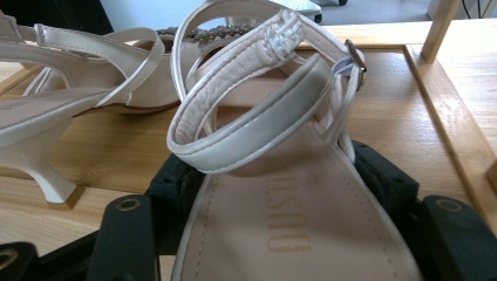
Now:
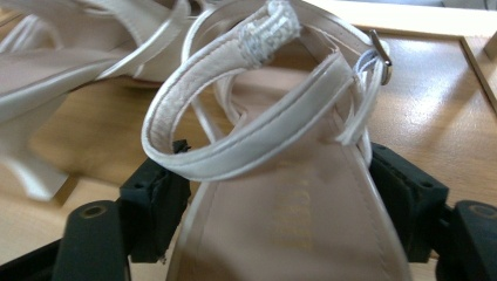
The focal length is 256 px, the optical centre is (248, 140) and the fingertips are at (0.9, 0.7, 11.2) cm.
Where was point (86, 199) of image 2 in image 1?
[95, 202]
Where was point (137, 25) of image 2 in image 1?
[123, 64]
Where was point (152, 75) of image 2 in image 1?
[141, 102]
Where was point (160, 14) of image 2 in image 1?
[141, 55]
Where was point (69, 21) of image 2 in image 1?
[75, 68]
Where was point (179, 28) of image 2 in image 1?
[156, 63]
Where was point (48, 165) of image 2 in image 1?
[62, 176]
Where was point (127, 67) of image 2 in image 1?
[118, 95]
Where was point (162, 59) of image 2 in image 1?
[146, 88]
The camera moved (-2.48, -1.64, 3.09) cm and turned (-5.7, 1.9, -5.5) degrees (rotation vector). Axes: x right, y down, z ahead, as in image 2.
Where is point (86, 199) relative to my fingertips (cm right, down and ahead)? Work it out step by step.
Match in image 1: (95, 202)
Lens distortion: small
Without the rotation = (95, 202) rotated by (5.7, -1.9, 5.5) degrees = (82, 161)
Shift in y = 161 - 199 = -38 px
Pixels from centre = 161 - 140 = 21 px
Depth = (focal length × move down - pixels from centre × move ahead) / shift = (256 × (-1.64) - 21 × 3.09) / (-38) = (-419.84 - 64.89) / (-38) = -484.73 / (-38) = 12.8 cm
Right of the camera = (x - centre x) × depth / focal length = (86 - 248) × 12.8 / 256 = -8.1 cm
Down from the camera = (y - centre y) × depth / focal length = (199 - 140) × 12.8 / 256 = 3.0 cm
Offset = (right, down, depth) - fingertips = (-8.1, 3.0, 12.8) - (0.9, 0.7, 11.2) = (-9.0, 2.3, 1.6) cm
If I closed now, would that point be between the fingertips? no
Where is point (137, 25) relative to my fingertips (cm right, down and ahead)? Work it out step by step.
Match in image 1: (123, 64)
Lens distortion: small
Without the rotation = (123, 64) rotated by (5.7, -1.9, 5.5) degrees = (117, 21)
Shift in x = 117 - 137 = -20 px
Pixels from centre = 117 - 248 = -131 px
Depth = (focal length × move right - pixels from centre × move ahead) / shift = (256 × (-2.48) - (-131) × 3.09) / (-20) = (-634.88 - (-404.79)) / (-20) = -230.09 / (-20) = 11.5 cm
Right of the camera = (x - centre x) × depth / focal length = (137 - 248) × 11.5 / 256 = -5.0 cm
Down from the camera = (y - centre y) × depth / focal length = (25 - 140) × 11.5 / 256 = -5.2 cm
Offset = (right, down, depth) - fingertips = (-5.0, -5.2, 11.5) - (0.9, 0.7, 11.2) = (-5.9, -5.9, 0.3) cm
If I closed now, would that point be between the fingertips? no
